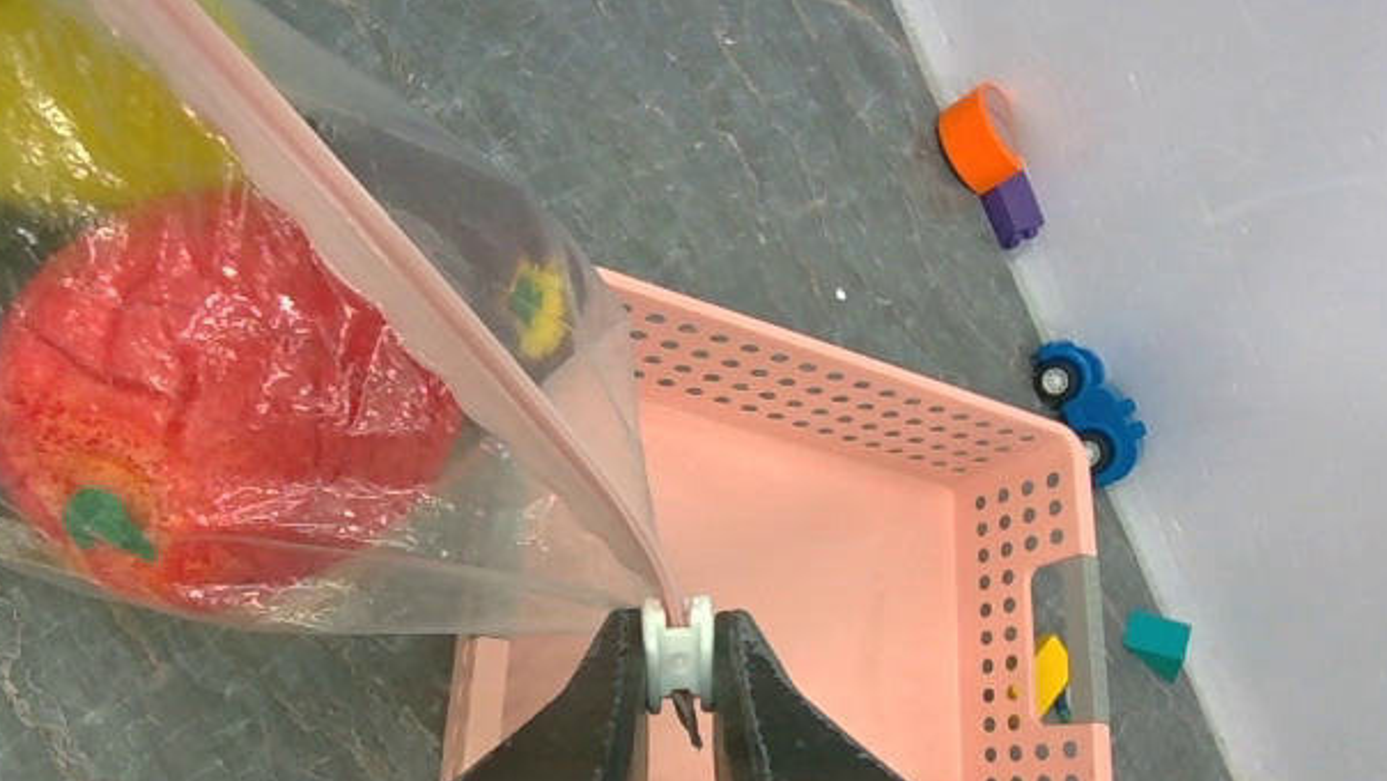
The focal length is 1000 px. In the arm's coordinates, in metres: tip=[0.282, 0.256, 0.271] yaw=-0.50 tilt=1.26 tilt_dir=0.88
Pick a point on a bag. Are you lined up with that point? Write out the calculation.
Bag: pixel (304, 398)
Spot straight below the gripper: (328, 750)
Gap right in the picture ≈ -0.057 m
Gap up in the picture ≈ 0.027 m
Picture right, in the arm's axes = (cos(yaw), sin(yaw)) = (cos(-0.50), sin(-0.50)) = (0.878, -0.479)
Picture up, in the arm's axes = (-sin(yaw), cos(yaw)) = (0.479, 0.878)
Move = gap right × picture right + gap up × picture up = -0.057 × (0.878, -0.479) + 0.027 × (0.479, 0.878) = (-0.037, 0.051) m
Goal = tip + move = (0.282, 0.256) + (-0.037, 0.051) = (0.245, 0.307) m
Length of the move = √((-0.037)² + 0.051²) = 0.063 m
Lined up (within 0.02 m)? 0.063 ≥ 0.02, so no
